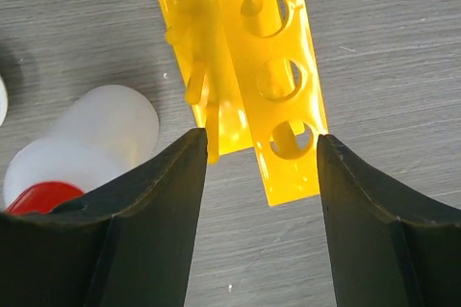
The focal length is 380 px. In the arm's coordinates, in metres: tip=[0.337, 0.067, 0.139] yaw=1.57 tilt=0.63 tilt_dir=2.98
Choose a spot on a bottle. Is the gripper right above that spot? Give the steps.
Bottle: at (83, 141)
Going straight down, the gripper lands at: (253, 117)
Offset right in the image ~ -0.078 m
Offset up in the image ~ -0.008 m
Image right, in the arm's axes = (cos(yaw), sin(yaw)) = (cos(1.57), sin(1.57)) = (0.001, 1.000)
Image up, in the arm's axes = (-sin(yaw), cos(yaw)) = (-1.000, 0.001)
Move = offset right * image right + offset up * image up = -0.078 * (0.001, 1.000) + (-0.008) * (-1.000, 0.001) = (0.008, -0.078) m
New position = tip + move = (0.337, 0.067) + (0.008, -0.078) = (0.345, -0.011) m
Length of the move = sqrt(0.008**2 + (-0.078)**2) = 0.078 m
Lined up (within 0.02 m)? 0.078 >= 0.02, so no
